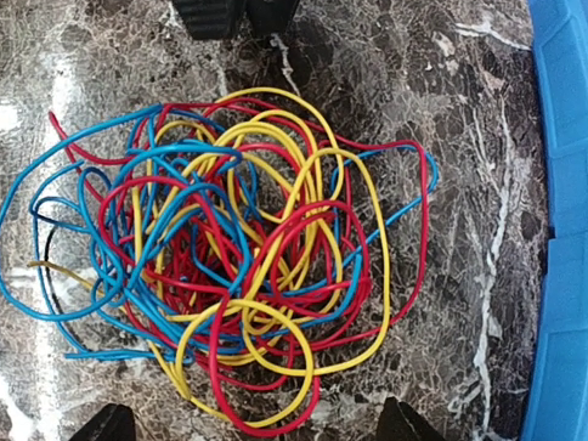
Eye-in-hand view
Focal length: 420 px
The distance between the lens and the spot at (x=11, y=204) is 156 millimetres.
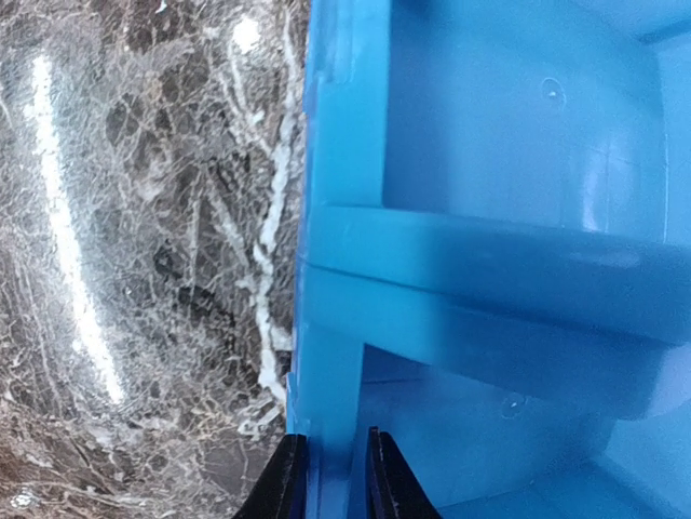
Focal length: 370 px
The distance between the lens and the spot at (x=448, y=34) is 125 millimetres.
